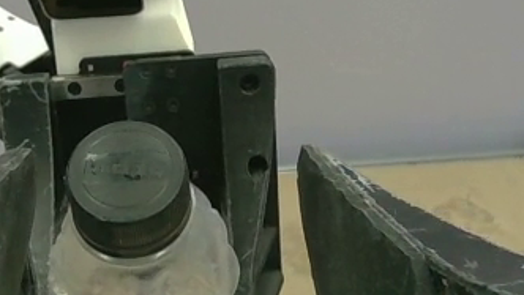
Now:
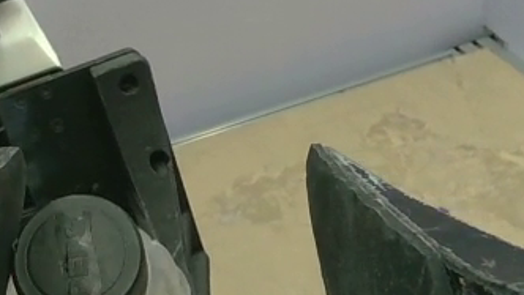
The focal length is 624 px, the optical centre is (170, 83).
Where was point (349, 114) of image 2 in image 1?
[416, 188]
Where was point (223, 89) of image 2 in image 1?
[293, 132]
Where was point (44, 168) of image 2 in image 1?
hidden
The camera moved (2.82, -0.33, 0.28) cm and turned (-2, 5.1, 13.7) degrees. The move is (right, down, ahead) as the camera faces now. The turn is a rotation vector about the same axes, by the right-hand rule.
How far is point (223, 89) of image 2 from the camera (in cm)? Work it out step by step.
Same point in image 1: (293, 132)
Lens distortion: small
With the camera's turn undone = (293, 132) rotated by (2, -5.1, -13.7) degrees = (242, 86)
Shift in x = 242 - 223 = 19 px
Pixels from centre = 242 - 170 = 72 px
Depth = (focal length · move right - pixels from centre · move ahead) / shift = (624 · 2.82 - 72 · 0.28) / 19 = (1759.68 - 20.16) / 19 = 1739.52 / 19 = 91.6 cm
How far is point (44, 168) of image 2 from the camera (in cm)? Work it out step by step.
Same point in image 1: hidden, so can't triangulate
Depth by eye ≈ 25.1 cm
